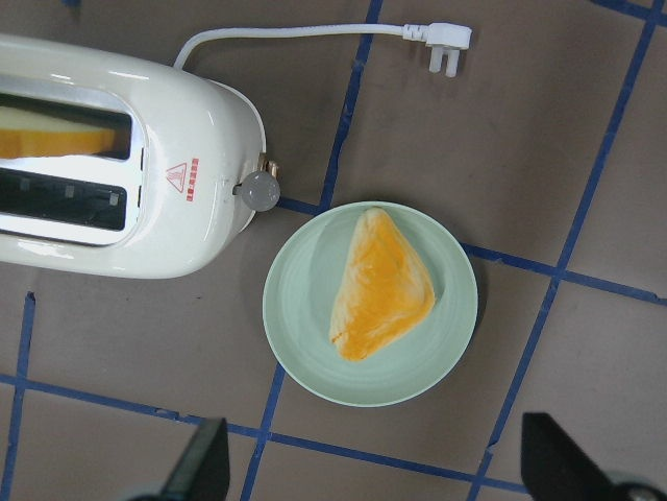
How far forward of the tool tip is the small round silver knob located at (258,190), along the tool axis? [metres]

0.143 m.

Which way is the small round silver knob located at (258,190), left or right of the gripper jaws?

Left.

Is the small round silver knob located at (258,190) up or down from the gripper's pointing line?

Up.

